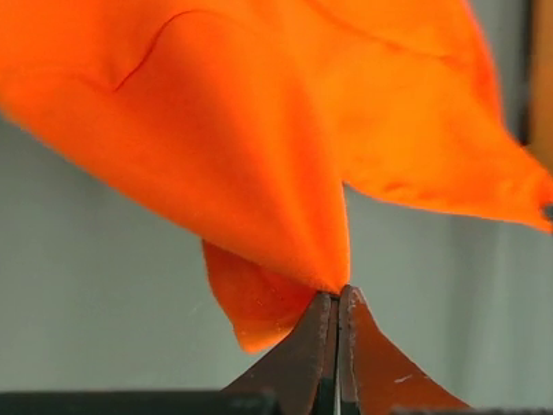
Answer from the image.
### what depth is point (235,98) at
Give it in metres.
The camera is separated from point (235,98) by 0.226 metres.

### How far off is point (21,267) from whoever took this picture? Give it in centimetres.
Seen from the camera, point (21,267) lies at a depth of 28.9 centimetres.

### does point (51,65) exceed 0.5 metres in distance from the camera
no

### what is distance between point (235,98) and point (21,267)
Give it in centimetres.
The estimated distance from point (21,267) to point (235,98) is 15.1 centimetres.

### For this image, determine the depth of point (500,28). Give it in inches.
From the viewpoint of this photo, point (500,28) is 24.3 inches away.

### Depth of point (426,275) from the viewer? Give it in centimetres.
The distance between the lens and point (426,275) is 52.9 centimetres.

